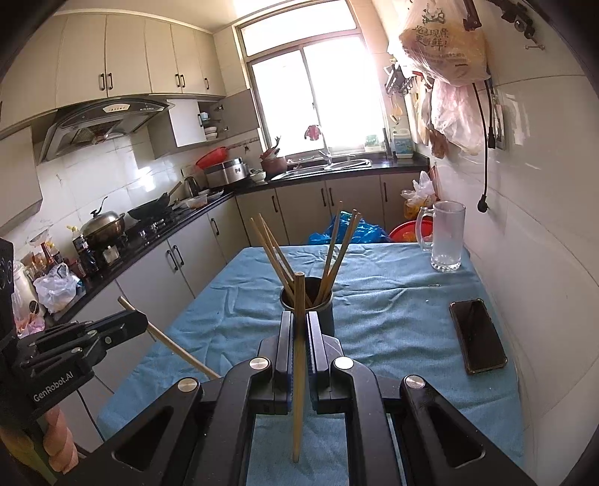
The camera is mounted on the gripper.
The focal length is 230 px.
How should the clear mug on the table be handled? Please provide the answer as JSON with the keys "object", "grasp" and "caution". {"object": "clear mug", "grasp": "Hold it by the handle or firmly around the body, keeping it upright.", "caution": "Use gentle force and set it down softly, as it may break."}
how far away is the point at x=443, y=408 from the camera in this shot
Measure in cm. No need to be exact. It's about 5 cm away.
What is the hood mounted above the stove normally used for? It is normally used to draw away smoke, steam and odours produced by cooking.
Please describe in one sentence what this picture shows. The picture shows a kitchen in which black grippers are working over a cloth-covered table, with one gripper holding a wooden stick near a dark container of similar sticks.
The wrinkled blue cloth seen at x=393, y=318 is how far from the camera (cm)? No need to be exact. The camera is 38 cm from the wrinkled blue cloth seen at x=393, y=318.
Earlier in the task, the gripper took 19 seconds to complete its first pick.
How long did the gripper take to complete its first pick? The gripper took 19 seconds to complete its first pick.
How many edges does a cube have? A cube has twelve edges.
